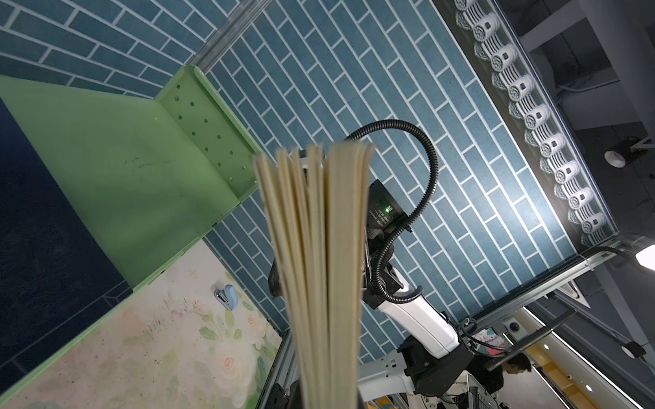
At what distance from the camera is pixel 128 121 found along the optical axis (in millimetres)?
339

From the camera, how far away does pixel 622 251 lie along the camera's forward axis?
68.5 centimetres

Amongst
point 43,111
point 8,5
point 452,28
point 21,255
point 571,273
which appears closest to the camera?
point 21,255

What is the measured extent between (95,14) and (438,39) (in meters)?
0.699

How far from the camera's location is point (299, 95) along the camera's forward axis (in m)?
0.739

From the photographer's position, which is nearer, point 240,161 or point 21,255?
point 21,255

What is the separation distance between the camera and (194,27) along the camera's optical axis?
0.649 meters

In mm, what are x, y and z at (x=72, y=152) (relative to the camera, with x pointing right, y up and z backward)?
(-231, 43, -242)

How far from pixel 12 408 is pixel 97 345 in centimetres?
11.1

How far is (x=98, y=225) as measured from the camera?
218 millimetres

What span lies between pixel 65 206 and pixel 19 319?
0.068m

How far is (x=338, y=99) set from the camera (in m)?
0.731

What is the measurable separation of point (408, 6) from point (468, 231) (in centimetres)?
55.9

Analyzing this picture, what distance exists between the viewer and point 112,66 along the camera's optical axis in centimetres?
57.7

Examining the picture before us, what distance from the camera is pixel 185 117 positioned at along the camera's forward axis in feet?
1.447

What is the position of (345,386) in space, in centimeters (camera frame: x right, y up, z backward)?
(0.4, -4.1, -6.1)

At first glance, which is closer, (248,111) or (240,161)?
(240,161)

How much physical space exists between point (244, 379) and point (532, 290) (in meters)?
0.807

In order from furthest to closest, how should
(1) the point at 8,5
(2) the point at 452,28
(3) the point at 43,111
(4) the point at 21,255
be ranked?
(2) the point at 452,28 → (1) the point at 8,5 → (3) the point at 43,111 → (4) the point at 21,255

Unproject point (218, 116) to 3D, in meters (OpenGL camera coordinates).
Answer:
(-0.178, 0.130, -0.441)

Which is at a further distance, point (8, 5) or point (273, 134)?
point (273, 134)

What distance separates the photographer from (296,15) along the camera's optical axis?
714 millimetres

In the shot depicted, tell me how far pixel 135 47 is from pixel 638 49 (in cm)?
240.5
